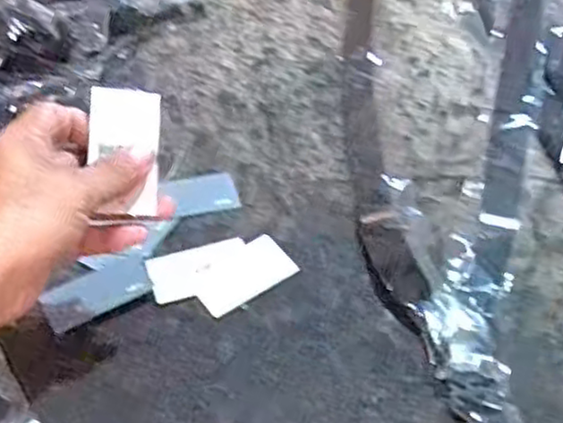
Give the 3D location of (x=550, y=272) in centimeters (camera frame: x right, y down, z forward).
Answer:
(19.3, 4.4, 50.7)

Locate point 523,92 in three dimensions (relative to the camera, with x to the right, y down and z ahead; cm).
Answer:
(21.6, -10.7, 62.9)

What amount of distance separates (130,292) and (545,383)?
27.7 cm

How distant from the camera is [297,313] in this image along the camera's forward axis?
1.562ft

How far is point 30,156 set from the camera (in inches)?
13.72

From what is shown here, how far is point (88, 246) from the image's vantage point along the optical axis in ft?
1.303

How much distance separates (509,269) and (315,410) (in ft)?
0.590

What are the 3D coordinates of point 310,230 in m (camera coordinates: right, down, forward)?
(0.021, 0.014, 0.524)

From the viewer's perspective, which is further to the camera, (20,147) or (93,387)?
(93,387)

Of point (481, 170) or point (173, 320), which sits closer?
point (173, 320)

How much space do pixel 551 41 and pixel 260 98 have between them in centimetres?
27.5

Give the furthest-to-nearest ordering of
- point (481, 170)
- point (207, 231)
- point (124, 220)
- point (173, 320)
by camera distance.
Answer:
1. point (481, 170)
2. point (207, 231)
3. point (173, 320)
4. point (124, 220)

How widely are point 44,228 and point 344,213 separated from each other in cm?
26.2

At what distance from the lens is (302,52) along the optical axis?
0.681 metres

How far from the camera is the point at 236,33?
697 millimetres

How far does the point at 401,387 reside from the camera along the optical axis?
0.441 m

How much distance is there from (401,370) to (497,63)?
34.6cm

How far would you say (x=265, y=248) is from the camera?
0.511m

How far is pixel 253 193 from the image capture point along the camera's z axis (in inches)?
21.55

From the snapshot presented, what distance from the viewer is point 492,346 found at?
1.508 ft

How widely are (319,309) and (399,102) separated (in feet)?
0.781

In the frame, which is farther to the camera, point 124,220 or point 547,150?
point 547,150

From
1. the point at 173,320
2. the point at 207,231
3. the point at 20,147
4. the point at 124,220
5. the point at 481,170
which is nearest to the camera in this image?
the point at 20,147
